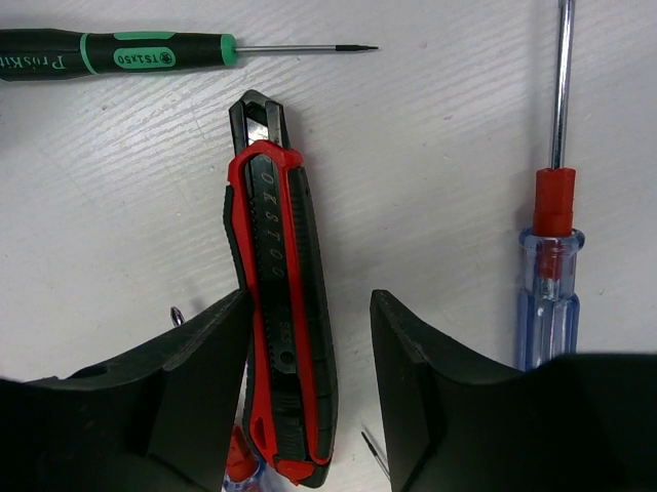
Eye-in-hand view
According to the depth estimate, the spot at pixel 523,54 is 5.2 inches from the camera.
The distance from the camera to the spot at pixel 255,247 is 5.5 inches.
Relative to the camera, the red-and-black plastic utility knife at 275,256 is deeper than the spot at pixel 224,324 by 1.0 inches.
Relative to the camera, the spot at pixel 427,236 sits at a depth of 6.0 inches.
